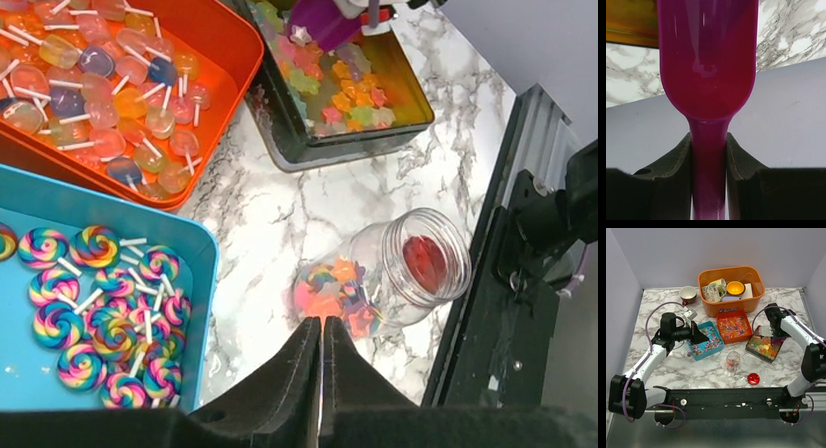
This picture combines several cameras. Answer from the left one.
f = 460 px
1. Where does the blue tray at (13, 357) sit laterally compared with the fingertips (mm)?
Left 175 mm
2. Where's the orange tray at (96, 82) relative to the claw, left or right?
Left
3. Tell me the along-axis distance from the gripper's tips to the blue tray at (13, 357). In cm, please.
About 4.1 cm
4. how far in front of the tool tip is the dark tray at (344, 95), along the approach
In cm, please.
About 35.0 cm
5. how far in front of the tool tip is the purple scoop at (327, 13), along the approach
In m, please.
About 0.333 m
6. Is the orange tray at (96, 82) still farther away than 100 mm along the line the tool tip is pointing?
Yes
